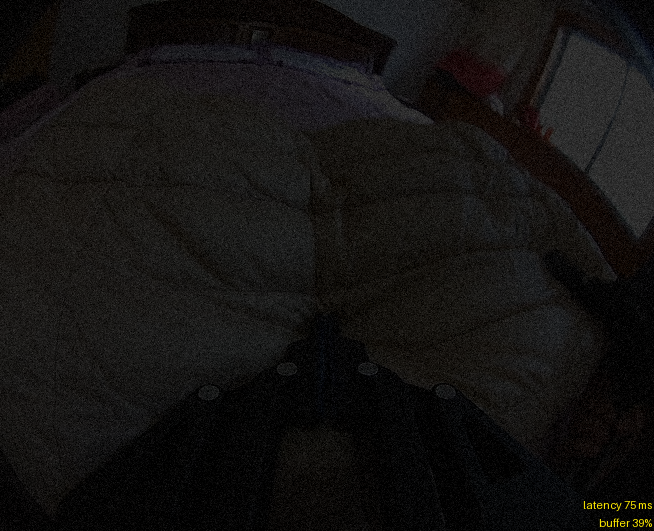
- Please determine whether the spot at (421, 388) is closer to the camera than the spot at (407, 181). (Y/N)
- Y.
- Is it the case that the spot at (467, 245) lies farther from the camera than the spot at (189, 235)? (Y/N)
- Y.
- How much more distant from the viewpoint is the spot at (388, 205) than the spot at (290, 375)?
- About 5.9 cm.
